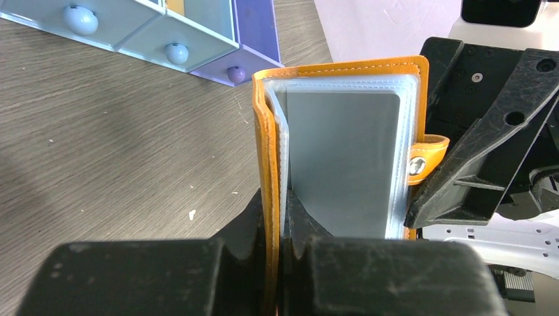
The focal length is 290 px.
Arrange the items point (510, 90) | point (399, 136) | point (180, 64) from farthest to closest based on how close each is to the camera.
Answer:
point (180, 64) > point (510, 90) > point (399, 136)

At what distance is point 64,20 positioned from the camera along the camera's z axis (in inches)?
7.20

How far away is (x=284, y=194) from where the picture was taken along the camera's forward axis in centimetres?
9.2

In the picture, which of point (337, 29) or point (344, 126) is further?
point (337, 29)

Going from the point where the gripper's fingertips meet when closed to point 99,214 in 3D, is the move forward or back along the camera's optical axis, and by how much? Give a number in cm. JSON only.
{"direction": "forward", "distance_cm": 6.4}

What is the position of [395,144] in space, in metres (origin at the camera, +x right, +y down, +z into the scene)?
(0.050, -0.006, 0.123)

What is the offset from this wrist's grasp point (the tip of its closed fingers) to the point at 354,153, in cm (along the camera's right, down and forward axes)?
(3.7, -2.1, -2.0)

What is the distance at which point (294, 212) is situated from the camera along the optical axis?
10.4 centimetres

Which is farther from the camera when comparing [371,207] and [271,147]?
[371,207]

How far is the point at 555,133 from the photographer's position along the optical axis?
6.16 inches

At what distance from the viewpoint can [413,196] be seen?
0.474ft

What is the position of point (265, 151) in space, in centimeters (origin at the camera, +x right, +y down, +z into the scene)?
(-0.4, -0.2, 9.1)

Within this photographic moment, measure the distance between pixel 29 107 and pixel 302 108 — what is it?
0.613 ft

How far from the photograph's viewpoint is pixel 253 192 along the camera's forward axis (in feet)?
1.190

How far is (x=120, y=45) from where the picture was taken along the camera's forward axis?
229mm

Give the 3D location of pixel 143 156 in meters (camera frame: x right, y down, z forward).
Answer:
(-0.119, -0.002, 0.249)

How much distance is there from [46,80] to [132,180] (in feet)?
0.304

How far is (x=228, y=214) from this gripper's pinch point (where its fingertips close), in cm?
18.6

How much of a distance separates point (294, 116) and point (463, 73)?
11.8cm

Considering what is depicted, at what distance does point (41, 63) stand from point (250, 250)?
22.2 cm

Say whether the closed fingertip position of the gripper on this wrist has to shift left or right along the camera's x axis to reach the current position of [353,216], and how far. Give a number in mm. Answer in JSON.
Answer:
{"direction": "right", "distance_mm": 40}

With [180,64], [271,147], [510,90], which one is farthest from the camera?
[180,64]

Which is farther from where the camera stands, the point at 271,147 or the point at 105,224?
the point at 105,224

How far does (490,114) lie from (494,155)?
2.2cm

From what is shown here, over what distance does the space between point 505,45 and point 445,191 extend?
10.6 cm

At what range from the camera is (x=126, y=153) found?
0.236m

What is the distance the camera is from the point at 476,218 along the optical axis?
0.527 feet
